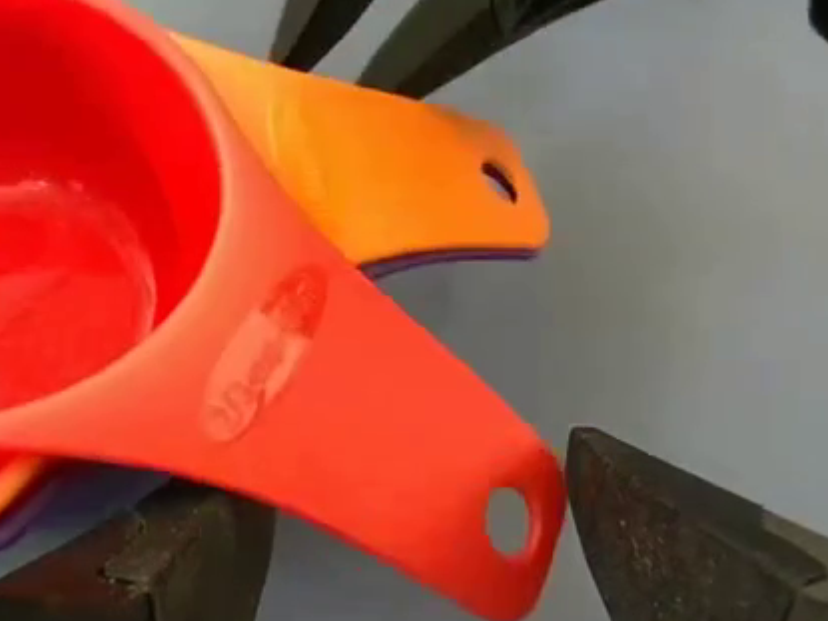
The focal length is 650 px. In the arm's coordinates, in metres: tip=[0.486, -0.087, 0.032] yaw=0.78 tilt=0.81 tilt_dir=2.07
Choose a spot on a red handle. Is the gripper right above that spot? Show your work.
Red handle: pixel (382, 426)
Spot straight below the gripper: (426, 455)
Error right in the image ≈ -0.016 m
Error up in the image ≈ -0.003 m
Image right, in the arm's axes = (cos(yaw), sin(yaw)) = (cos(0.78), sin(0.78)) = (0.711, 0.703)
Image up, in the arm's axes = (-sin(yaw), cos(yaw)) = (-0.703, 0.711)
Move = error right * image right + error up * image up = -0.016 * (0.711, 0.703) + (-0.003) * (-0.703, 0.711) = (-0.009, -0.013) m
Goal = tip + move = (0.486, -0.087) + (-0.009, -0.013) = (0.477, -0.100) m
Distance to move = sqrt((-0.009)^2 + (-0.013)^2) = 0.016 m
Lined up (within 0.02 m)? 0.016 < 0.02, so yes
